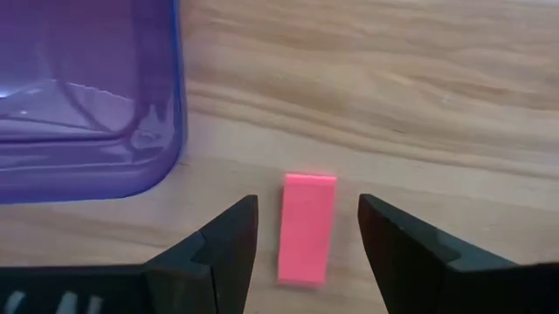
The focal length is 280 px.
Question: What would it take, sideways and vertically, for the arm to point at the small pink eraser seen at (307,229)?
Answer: Left: 0.001 metres and down: 0.013 metres

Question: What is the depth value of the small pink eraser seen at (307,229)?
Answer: 0.115 metres

